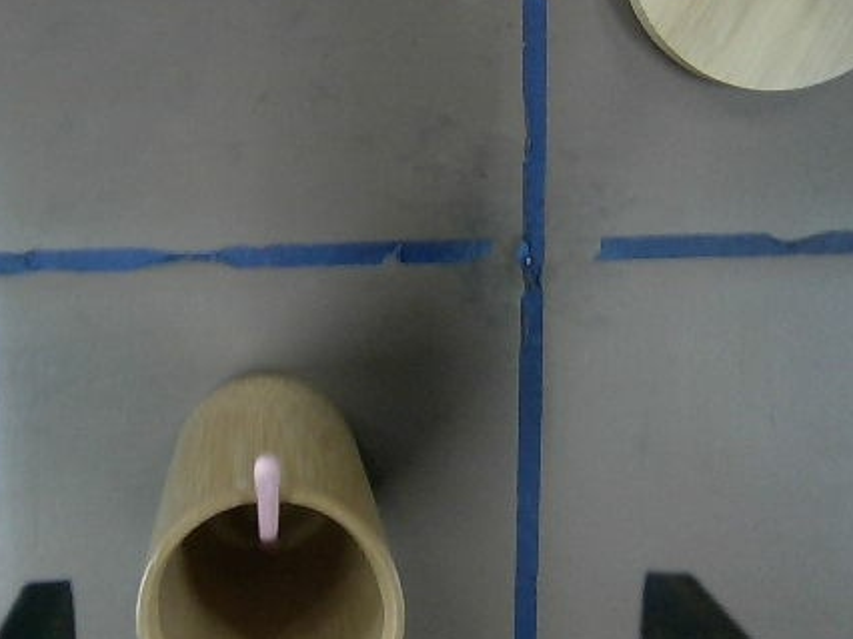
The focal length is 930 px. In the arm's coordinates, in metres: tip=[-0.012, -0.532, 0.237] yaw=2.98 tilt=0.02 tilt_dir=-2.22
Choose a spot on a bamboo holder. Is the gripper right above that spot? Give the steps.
Bamboo holder: pixel (261, 433)
Where the gripper would land: (309, 358)
Gap right in the picture ≈ -0.019 m
Gap up in the picture ≈ -0.012 m
Picture right, in the arm's axes = (cos(yaw), sin(yaw)) = (cos(2.98), sin(2.98)) = (-0.987, 0.161)
Picture up, in the arm's axes = (-sin(yaw), cos(yaw)) = (-0.161, -0.987)
Move = gap right × picture right + gap up × picture up = -0.019 × (-0.987, 0.161) + (-0.012) × (-0.161, -0.987) = (0.021, 0.009) m
New position = tip + move = (-0.012, -0.532) + (0.021, 0.009) = (0.009, -0.523) m
Length of the move = √(0.021² + 0.009²) = 0.023 m
Lined up (within 0.02 m)? 0.023 ≥ 0.02, so no
